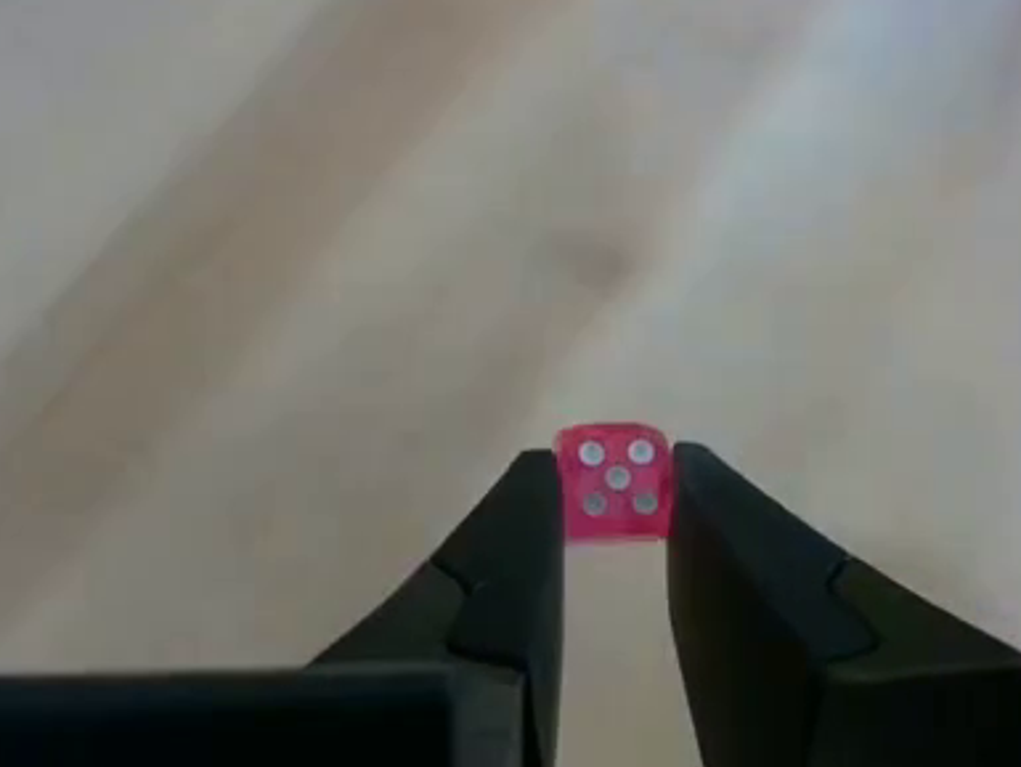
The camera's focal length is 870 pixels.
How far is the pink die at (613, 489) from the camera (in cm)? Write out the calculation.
True span ≈ 1.4 cm
Endpoints: (613, 423), (613, 540)
Apparent span = 540 − 423 = 117 px
Depth = focal length × true span / apparent span = 870 × 1.4 / 117 = 10.4 cm
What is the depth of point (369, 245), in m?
0.142
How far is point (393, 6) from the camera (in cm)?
15.6
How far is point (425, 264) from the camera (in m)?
0.143
